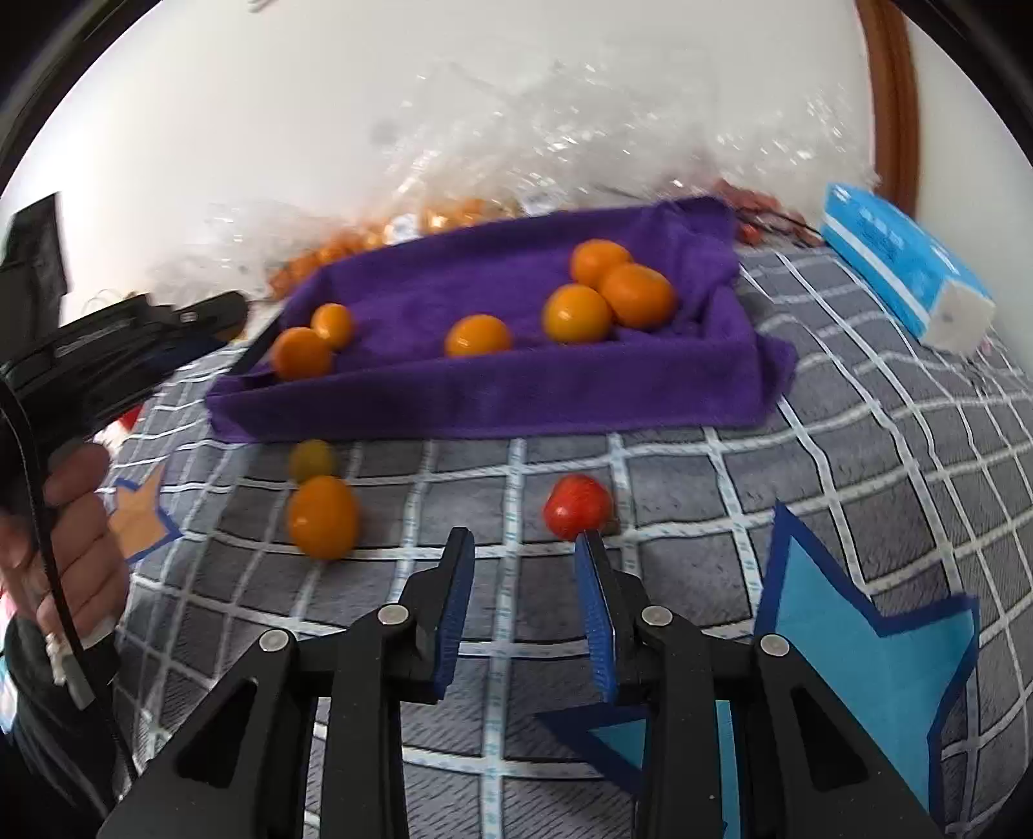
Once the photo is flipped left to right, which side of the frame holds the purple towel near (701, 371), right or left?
Left.
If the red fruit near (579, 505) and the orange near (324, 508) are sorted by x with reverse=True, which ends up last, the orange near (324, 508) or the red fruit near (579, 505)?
The orange.
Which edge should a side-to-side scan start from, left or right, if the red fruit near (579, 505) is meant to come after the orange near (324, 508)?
Left.
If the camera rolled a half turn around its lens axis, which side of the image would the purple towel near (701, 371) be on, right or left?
Left.
